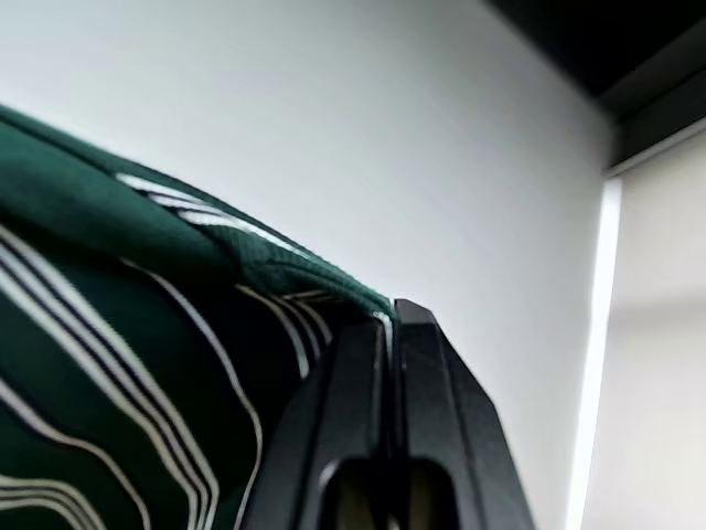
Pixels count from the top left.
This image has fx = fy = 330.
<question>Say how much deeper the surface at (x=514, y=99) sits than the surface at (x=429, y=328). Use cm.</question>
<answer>around 88.8 cm</answer>
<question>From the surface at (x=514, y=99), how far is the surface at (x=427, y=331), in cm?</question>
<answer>around 112.9 cm</answer>
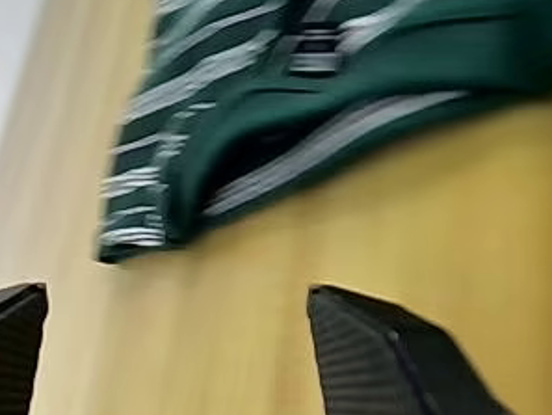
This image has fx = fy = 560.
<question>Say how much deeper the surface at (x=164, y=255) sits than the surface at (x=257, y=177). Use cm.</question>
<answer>around 5.0 cm</answer>
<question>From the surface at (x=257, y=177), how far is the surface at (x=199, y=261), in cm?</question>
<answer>around 5.0 cm</answer>
